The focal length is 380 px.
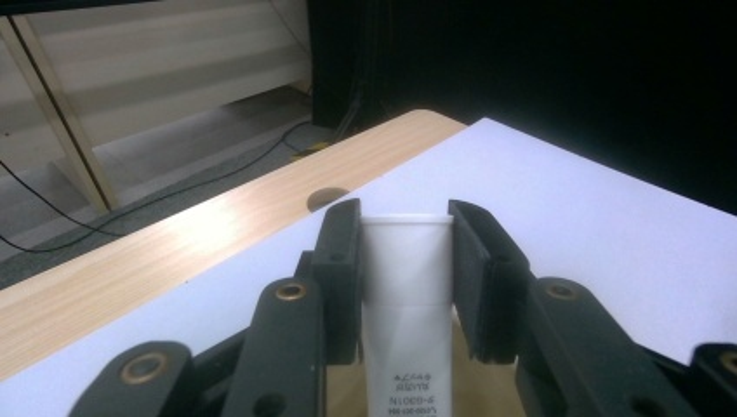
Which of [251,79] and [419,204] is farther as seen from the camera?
[251,79]

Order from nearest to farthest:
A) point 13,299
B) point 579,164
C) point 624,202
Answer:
point 13,299, point 624,202, point 579,164

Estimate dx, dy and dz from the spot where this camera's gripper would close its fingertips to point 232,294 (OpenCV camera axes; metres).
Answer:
(-0.104, 0.052, 0.145)

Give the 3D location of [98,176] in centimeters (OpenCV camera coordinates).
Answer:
(-88.5, -10.6, 122.4)

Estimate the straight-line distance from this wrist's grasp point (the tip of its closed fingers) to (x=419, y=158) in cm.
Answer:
30.1

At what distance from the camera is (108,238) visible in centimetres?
118.7

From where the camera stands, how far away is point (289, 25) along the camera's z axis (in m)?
1.52

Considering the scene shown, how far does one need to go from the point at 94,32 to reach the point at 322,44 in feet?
2.45

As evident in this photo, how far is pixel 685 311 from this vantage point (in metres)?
0.27

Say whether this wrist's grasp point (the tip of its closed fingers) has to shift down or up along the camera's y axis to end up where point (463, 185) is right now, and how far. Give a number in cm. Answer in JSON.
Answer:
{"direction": "up", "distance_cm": 3.1}

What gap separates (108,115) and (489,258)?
4.623 ft

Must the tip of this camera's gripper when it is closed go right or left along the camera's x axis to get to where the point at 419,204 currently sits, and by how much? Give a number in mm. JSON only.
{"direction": "right", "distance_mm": 37}

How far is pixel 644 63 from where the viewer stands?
0.74 metres

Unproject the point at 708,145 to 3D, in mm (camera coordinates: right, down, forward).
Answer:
(652, -122, 719)

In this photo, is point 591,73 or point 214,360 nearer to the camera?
point 214,360

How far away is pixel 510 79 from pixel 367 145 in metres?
0.67

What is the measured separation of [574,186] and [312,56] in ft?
4.58

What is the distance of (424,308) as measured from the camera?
93 mm

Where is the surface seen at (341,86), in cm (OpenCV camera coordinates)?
(-11.2, -50.2, 154.3)

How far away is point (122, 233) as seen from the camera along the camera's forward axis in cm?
121.7

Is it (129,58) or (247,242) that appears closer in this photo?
(247,242)

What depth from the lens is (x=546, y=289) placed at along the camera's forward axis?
0.07 m

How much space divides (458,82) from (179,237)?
972mm

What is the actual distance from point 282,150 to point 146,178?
54.3 centimetres

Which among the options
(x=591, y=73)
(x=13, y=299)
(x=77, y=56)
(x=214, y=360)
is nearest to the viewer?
(x=214, y=360)

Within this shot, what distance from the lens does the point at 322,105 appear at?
5.494 feet

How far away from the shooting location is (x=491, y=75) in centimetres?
101.1
